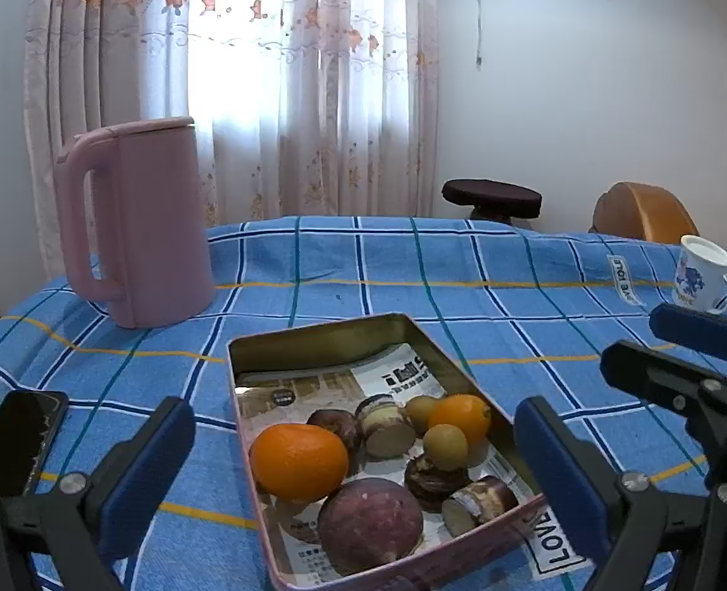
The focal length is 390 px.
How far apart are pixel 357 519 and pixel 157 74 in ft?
3.697

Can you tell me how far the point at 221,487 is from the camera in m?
0.206

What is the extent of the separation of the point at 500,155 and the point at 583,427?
2.518 meters

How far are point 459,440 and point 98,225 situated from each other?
375 mm

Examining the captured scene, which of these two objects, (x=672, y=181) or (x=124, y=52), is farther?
(x=672, y=181)

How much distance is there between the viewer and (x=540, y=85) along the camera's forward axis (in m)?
2.093

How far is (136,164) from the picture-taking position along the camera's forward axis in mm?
307

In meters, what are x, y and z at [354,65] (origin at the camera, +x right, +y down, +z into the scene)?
(-0.038, -1.066, 1.571)

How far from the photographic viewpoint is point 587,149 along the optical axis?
2106 millimetres

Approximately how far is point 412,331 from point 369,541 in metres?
0.192

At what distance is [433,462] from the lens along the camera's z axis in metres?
0.201

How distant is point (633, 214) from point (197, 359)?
161.9cm

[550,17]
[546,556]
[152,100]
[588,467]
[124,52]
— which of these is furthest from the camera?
[550,17]

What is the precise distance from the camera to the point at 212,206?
115.0 cm

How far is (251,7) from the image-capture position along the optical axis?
99.2cm

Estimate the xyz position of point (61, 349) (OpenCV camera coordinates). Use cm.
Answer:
(-30.4, 5.6, 30.1)

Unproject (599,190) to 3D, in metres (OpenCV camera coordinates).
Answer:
(1.575, -0.692, 2.161)

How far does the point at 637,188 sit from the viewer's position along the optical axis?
51.26 inches

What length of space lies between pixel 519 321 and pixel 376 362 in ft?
0.590

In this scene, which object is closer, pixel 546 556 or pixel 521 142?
pixel 546 556

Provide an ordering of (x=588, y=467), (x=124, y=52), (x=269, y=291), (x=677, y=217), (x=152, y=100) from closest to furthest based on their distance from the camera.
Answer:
(x=588, y=467), (x=269, y=291), (x=124, y=52), (x=152, y=100), (x=677, y=217)

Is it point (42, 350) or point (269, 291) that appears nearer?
point (42, 350)

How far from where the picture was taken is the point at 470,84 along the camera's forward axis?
2309 millimetres
